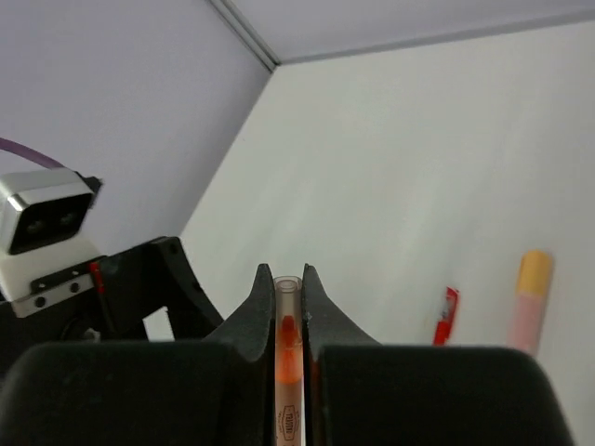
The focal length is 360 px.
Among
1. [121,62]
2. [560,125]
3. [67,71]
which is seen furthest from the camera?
[121,62]

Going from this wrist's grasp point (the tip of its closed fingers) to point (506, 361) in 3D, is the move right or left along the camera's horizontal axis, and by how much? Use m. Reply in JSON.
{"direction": "right", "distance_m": 0.022}

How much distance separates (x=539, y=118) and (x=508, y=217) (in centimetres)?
12.6

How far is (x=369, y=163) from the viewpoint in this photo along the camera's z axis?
52.0cm

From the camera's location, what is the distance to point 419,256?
0.412m

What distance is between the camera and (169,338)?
0.612 meters

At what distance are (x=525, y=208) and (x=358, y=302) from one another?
0.669 feet

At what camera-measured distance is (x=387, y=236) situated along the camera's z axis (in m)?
0.448

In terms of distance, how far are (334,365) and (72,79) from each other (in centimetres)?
72.5

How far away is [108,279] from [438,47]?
21.58 inches

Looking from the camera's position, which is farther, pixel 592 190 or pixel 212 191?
pixel 212 191

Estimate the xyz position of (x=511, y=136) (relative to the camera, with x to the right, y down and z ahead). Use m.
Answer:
(0.246, -0.100, 0.411)

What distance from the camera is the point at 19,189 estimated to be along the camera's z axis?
7.08 inches

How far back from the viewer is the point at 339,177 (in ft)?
1.777

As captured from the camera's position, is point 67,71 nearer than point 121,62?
Yes

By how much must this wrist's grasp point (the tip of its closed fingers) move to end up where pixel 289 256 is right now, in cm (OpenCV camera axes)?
(-0.7, 2.7, 38.0)

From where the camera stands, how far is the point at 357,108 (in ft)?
1.931

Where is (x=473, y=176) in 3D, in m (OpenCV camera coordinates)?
(0.204, -0.055, 0.416)

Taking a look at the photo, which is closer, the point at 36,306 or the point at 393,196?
the point at 36,306

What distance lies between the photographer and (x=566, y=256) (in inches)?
12.87

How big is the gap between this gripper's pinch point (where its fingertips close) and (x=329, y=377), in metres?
0.115

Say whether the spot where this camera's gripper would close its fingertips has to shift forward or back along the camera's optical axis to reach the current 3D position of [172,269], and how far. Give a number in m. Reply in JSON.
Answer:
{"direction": "forward", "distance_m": 0.100}

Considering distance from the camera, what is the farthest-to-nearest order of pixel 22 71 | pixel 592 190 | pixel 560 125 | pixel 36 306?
pixel 22 71
pixel 560 125
pixel 592 190
pixel 36 306

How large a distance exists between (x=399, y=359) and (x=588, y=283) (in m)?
0.368

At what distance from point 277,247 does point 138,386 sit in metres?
0.520

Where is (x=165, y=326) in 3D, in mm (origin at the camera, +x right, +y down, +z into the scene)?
(-226, 179, 630)

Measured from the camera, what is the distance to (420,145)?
0.480 meters
